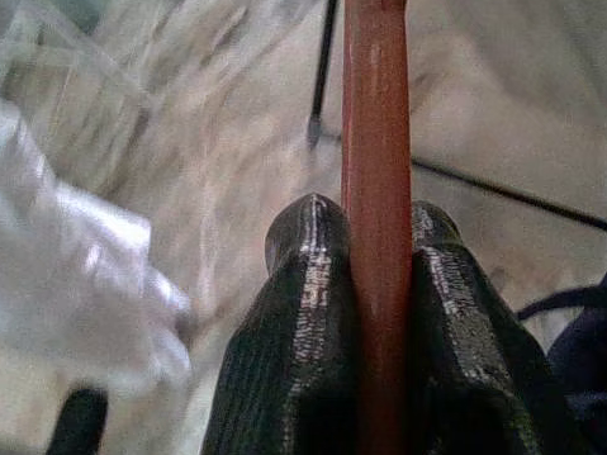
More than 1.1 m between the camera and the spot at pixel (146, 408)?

No

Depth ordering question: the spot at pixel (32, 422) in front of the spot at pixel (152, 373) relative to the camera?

No

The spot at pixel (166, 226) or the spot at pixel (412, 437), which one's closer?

The spot at pixel (412, 437)

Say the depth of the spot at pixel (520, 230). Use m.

0.832 m

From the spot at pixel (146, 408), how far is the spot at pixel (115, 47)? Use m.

0.657 m

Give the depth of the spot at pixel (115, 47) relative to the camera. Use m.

0.975 m

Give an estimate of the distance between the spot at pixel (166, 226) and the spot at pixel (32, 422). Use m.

0.341 m

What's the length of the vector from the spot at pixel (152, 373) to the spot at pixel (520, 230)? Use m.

0.599 m

